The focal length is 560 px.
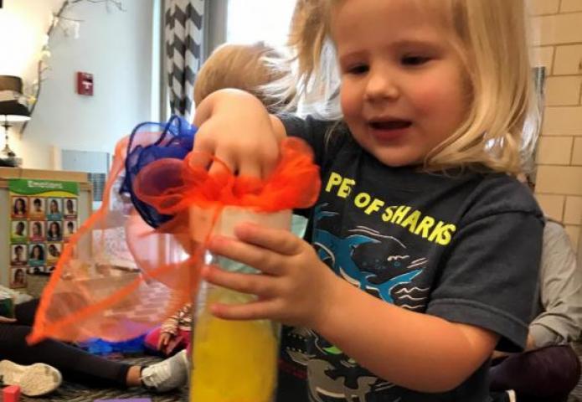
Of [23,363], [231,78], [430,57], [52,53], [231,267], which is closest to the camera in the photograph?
[231,267]

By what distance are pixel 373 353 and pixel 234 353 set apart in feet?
0.30

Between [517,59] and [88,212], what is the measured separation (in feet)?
6.32

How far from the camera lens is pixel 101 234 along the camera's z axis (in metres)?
0.39

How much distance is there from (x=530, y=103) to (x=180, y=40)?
2879 mm

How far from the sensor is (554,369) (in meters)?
1.33

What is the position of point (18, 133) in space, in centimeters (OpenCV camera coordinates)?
(-135, -34, 277)

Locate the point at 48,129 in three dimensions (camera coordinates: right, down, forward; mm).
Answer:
(-1254, -370, 2879)

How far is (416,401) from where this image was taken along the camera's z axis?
1.60 feet

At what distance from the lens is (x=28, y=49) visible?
9.05 ft

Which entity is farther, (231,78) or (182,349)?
(182,349)

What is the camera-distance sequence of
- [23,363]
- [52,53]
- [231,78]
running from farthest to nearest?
[52,53] > [23,363] > [231,78]

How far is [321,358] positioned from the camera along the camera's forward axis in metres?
0.52

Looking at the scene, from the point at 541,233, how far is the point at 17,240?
74.3 inches

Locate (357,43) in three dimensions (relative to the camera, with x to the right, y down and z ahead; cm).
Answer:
(6, -14, 48)

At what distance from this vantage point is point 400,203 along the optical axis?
524 mm

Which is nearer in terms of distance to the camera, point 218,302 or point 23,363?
point 218,302

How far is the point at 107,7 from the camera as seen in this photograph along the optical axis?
9.99 feet

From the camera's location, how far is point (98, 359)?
145cm

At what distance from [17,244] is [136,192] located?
1799mm

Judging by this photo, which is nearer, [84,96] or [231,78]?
[231,78]

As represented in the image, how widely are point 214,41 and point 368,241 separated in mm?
2963

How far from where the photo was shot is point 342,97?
1.70 ft
